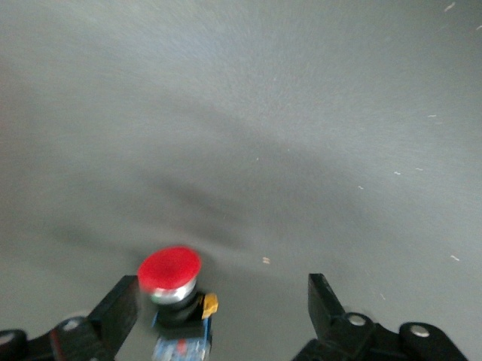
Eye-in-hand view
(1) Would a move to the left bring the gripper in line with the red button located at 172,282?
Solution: yes
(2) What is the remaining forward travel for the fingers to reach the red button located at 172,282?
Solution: 9 mm
